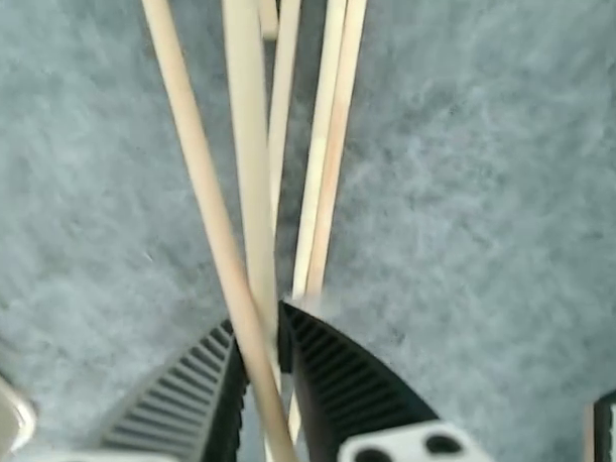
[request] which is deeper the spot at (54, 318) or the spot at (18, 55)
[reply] the spot at (54, 318)
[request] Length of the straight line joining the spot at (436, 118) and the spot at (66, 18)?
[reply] 106 mm
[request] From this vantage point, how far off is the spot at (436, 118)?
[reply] 139 mm
